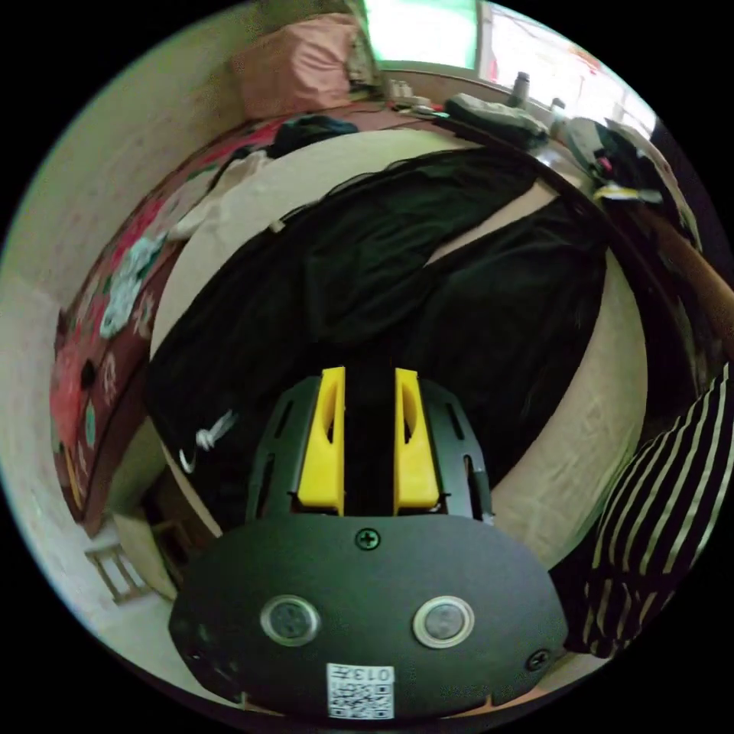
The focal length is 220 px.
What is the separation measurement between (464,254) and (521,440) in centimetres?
28.0

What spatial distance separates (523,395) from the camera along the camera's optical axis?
23.4cm

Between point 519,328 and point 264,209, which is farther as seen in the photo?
point 264,209

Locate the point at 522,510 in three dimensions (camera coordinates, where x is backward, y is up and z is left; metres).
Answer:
(-0.214, -0.188, -0.208)

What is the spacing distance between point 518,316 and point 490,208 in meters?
0.262

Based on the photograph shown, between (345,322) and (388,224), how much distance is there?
0.646 feet

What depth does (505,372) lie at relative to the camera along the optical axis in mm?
240

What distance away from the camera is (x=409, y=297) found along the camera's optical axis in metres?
0.272

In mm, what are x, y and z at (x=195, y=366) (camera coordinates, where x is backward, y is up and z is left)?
(-283, 10, 286)

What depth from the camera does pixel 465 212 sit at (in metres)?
0.316

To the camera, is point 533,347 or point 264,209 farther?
point 264,209

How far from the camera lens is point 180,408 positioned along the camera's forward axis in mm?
271

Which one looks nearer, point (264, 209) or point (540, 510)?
point (540, 510)

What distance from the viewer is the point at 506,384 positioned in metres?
0.238

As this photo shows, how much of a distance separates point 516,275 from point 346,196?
0.330 m

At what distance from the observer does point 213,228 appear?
36.9 cm

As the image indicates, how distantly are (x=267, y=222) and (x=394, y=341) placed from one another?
0.368 meters

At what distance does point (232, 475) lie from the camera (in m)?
0.247

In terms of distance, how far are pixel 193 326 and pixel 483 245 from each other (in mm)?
514

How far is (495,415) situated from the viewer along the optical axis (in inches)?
9.07

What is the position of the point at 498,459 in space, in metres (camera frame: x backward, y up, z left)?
(-0.226, -0.106, -0.157)
